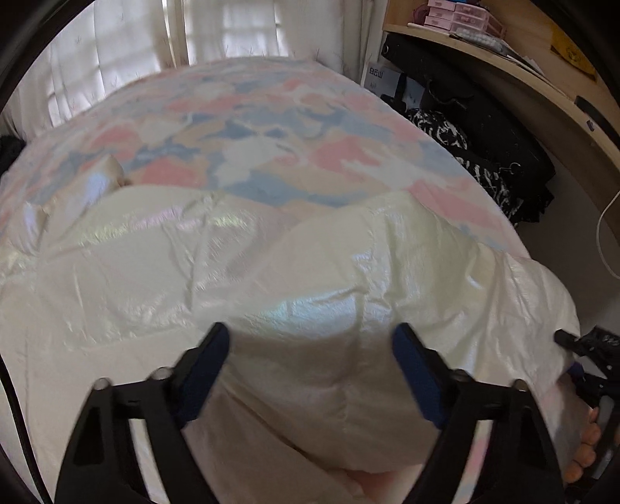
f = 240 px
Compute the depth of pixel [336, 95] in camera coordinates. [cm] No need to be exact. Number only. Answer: 41
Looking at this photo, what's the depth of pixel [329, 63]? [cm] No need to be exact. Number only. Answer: 71
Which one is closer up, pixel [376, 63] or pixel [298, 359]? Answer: pixel [298, 359]
